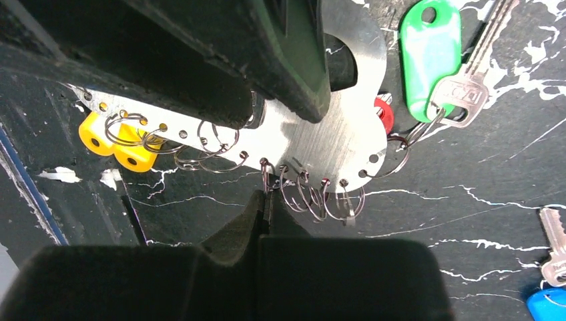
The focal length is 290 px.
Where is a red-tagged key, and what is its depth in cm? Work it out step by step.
Pixel: (382, 103)
Edges: (382, 94), (386, 133)
Size in pixels = √((386 - 382)² + (133 - 94)²) = 39 px
Physical size ≈ 1.7 cm
Distance = focal length · physical size / size in pixels = 290 · 1.7 / 39 = 12.6 cm
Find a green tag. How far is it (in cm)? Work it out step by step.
Pixel: (431, 40)
Edges: (402, 61), (460, 61)
Size in pixels = 460 - 402 = 58 px
Physical size ≈ 2.3 cm
Distance = focal length · physical size / size in pixels = 290 · 2.3 / 58 = 11.5 cm
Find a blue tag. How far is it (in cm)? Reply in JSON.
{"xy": [548, 307], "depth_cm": 16.1}
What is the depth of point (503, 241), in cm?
15.3
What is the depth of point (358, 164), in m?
0.131
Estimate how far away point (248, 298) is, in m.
0.055
